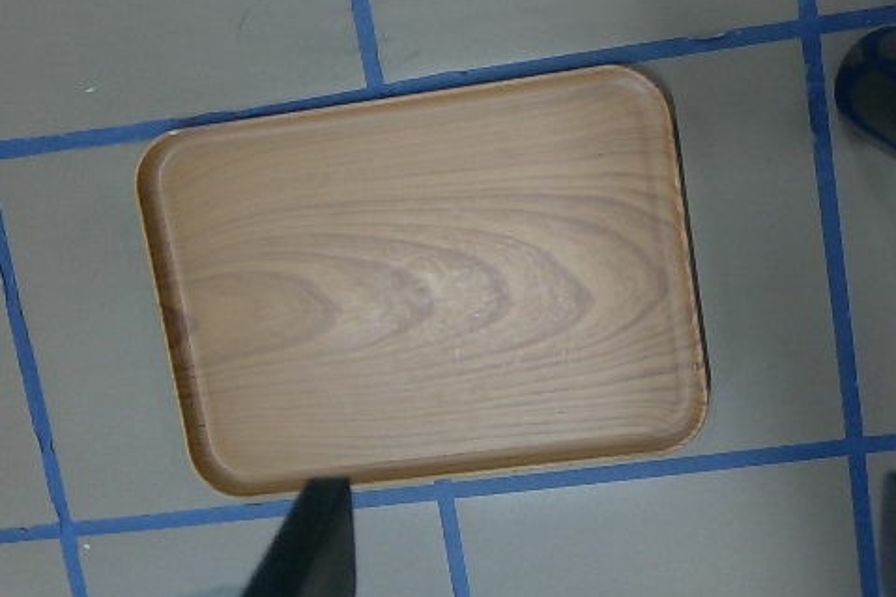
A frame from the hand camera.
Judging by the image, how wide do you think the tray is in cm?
Approximately 31.2 centimetres
